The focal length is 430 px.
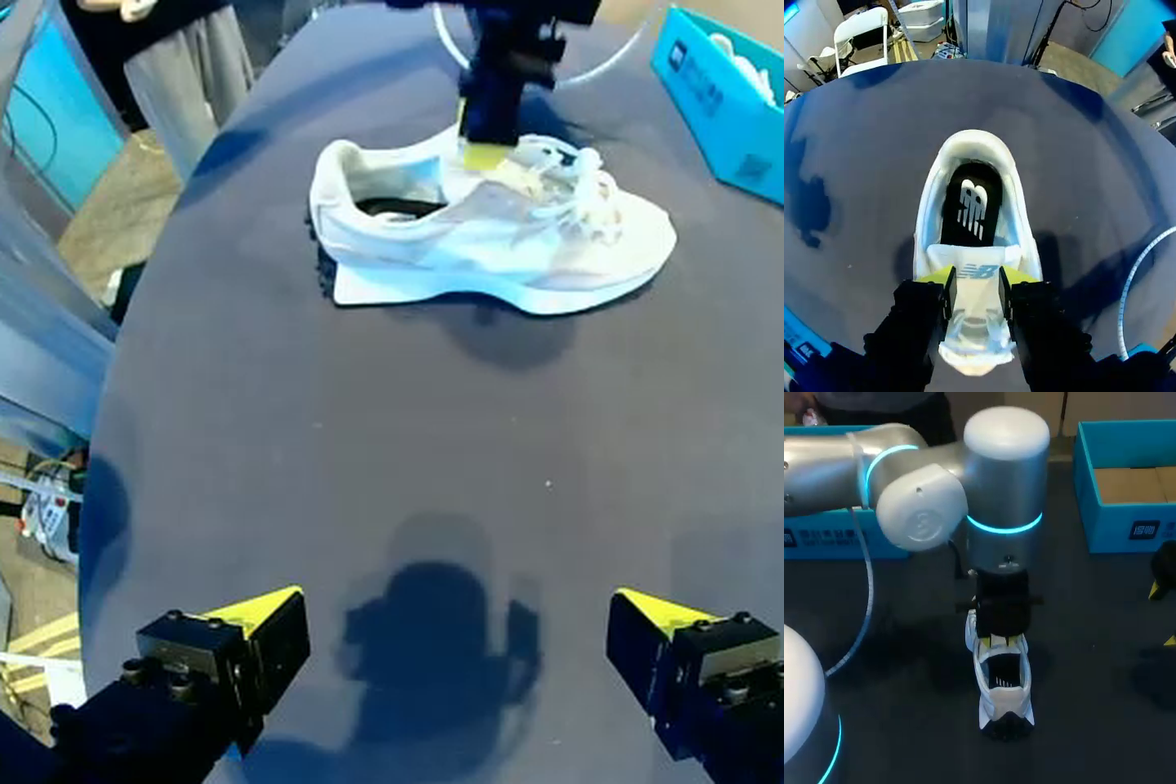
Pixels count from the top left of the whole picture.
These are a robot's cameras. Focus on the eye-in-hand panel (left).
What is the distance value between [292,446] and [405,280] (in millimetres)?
146

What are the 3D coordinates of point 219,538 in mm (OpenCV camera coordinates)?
(-132, 104, 287)

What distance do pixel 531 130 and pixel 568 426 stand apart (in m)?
0.35

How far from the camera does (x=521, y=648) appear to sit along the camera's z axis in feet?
0.77

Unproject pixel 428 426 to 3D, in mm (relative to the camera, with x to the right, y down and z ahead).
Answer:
(25, 24, 297)

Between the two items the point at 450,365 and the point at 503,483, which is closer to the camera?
the point at 503,483

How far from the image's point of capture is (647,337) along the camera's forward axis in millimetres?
301

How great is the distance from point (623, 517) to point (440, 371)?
16.9 centimetres

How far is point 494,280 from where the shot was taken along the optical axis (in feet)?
0.97

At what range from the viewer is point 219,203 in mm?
415

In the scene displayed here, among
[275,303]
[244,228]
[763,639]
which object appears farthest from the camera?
[244,228]

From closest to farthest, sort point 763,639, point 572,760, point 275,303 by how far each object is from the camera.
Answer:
point 763,639 → point 572,760 → point 275,303

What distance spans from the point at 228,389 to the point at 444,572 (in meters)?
0.22

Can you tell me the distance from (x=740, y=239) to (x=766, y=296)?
7.5 centimetres

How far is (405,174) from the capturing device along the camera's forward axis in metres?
0.30

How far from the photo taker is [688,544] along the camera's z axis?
0.786 ft

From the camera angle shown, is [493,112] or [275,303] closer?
[493,112]

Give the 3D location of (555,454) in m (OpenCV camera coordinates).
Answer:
(0.113, 0.043, 0.278)

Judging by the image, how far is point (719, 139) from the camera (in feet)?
1.12

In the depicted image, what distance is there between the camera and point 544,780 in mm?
192

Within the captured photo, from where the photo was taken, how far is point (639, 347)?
298 millimetres

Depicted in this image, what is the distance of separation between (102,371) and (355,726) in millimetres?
705

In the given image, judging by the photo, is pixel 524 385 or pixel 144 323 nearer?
pixel 524 385
